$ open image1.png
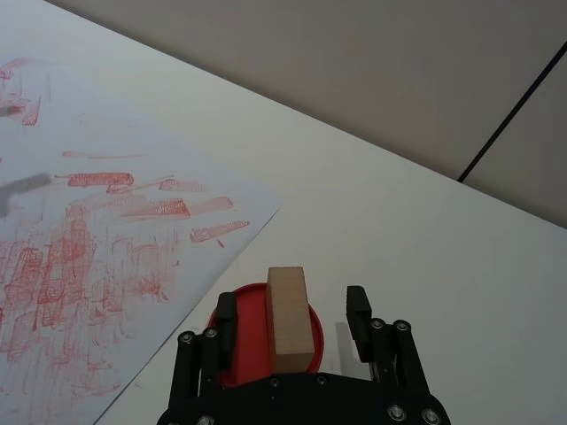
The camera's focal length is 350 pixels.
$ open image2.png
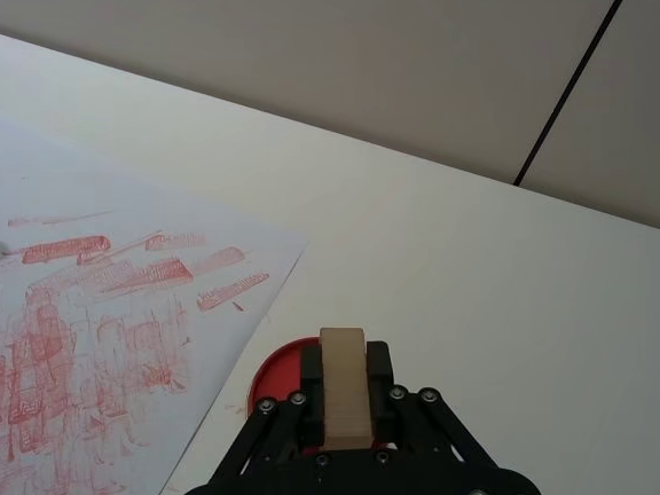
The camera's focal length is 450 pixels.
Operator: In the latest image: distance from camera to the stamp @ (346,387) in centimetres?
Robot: 15.4 centimetres, roughly.
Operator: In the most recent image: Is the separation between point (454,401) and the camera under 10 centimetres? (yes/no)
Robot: no
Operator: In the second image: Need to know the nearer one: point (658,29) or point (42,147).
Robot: Closer: point (658,29)
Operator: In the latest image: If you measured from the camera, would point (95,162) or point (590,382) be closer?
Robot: It looks like point (590,382) is nearer.
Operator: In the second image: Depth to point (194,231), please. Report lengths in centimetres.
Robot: It's roughly 27.3 centimetres from the lens.
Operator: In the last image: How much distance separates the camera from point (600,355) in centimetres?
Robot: It's about 25.0 centimetres away.
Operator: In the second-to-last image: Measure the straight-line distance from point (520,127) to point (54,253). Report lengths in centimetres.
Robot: Approximately 35.0 centimetres.
